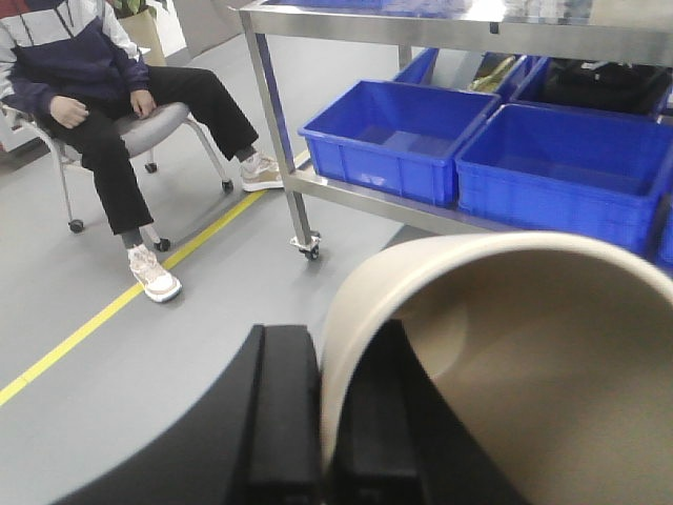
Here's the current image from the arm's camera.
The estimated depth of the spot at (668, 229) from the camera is 1.04 meters.
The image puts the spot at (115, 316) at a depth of 1.84 meters.
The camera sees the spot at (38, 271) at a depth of 2.15 meters.
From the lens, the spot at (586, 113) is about 1.30 meters away.
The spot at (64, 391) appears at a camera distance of 1.60 meters.
